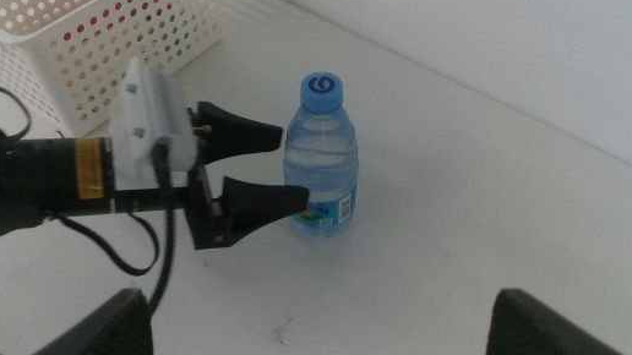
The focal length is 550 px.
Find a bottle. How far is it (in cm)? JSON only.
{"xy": [321, 159], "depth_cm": 43.6}
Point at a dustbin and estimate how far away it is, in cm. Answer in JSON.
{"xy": [82, 25], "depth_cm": 52.5}
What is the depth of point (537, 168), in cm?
57.9
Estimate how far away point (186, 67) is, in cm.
68.8
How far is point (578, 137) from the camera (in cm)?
60.4
